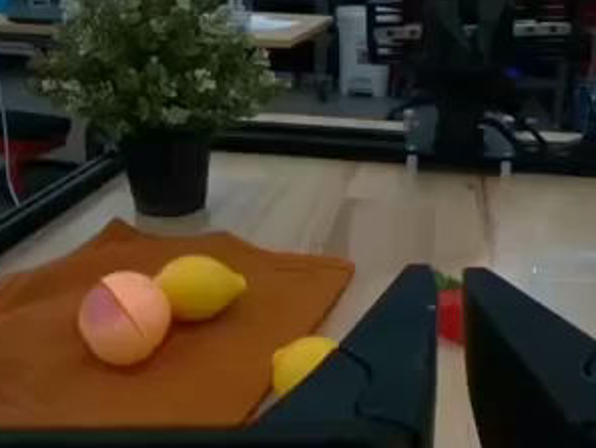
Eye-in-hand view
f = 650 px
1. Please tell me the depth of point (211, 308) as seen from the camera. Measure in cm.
44.2 cm
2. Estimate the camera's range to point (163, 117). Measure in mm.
530 mm
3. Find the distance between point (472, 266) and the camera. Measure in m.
0.523 m
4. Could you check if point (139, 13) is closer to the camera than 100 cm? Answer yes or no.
Yes
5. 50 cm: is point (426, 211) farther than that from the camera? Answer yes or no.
Yes
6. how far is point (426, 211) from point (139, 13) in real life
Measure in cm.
31.1 cm
